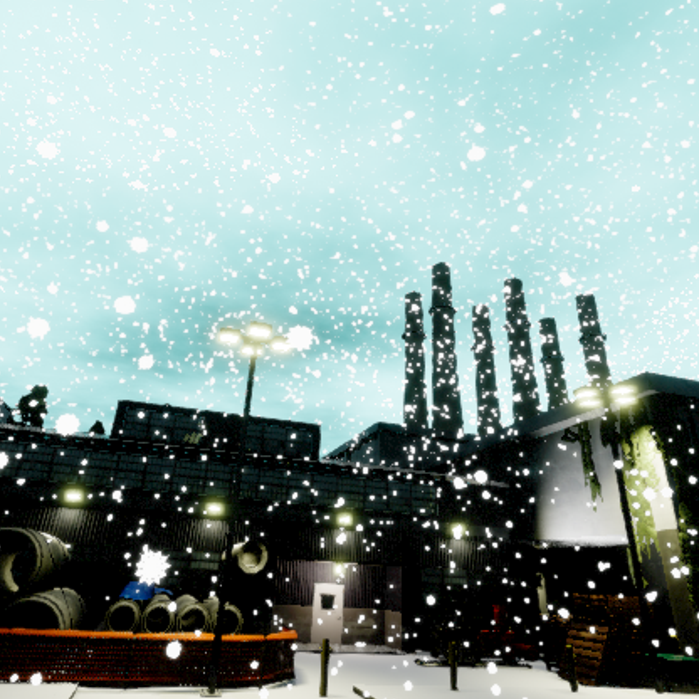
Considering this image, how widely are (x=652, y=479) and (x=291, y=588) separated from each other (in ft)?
54.2

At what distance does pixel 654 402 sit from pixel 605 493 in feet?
16.1

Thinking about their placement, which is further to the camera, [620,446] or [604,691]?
[620,446]

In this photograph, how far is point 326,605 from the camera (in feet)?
88.2

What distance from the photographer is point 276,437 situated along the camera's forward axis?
29962 mm

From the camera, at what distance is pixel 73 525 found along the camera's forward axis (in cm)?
2277

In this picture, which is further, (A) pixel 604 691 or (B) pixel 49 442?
(B) pixel 49 442

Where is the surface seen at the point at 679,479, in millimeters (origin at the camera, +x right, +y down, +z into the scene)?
(12433, 4850, 21325)

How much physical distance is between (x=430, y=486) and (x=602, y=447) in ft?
27.6

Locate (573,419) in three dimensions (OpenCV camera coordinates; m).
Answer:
(10.47, 3.20, 26.05)

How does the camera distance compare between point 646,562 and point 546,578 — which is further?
point 546,578

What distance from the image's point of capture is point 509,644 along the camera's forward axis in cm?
2542

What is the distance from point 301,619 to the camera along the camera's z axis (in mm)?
26275

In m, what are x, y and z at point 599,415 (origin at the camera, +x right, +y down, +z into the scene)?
(11.36, 2.96, 25.40)

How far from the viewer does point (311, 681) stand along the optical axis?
684 inches

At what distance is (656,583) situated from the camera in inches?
1044

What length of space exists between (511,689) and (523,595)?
12063 mm

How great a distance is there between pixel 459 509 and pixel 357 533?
5.67 metres

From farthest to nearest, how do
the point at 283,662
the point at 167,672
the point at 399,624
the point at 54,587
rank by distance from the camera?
the point at 399,624 > the point at 54,587 > the point at 283,662 > the point at 167,672

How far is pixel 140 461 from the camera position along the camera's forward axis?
24541mm

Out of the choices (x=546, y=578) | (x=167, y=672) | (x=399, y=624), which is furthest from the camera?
(x=546, y=578)

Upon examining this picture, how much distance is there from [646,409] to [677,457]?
2.05 metres

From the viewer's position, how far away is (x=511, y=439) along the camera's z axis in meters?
30.2
